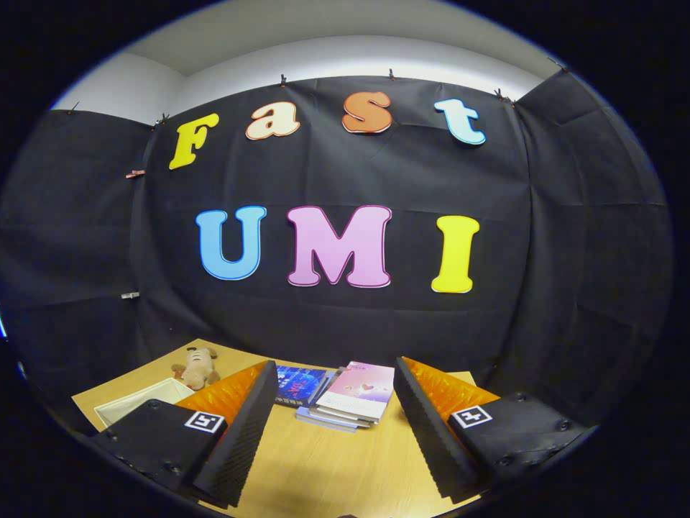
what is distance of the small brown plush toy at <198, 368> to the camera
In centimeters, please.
Approximately 59.2 cm.
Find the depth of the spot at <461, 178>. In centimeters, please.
Approximately 78.4 cm.
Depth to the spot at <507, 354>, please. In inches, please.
Approximately 30.4 in.
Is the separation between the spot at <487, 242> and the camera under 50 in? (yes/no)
Yes.
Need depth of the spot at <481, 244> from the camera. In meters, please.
Approximately 0.781 m.
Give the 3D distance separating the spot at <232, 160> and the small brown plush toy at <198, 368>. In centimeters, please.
Approximately 96.6 cm.
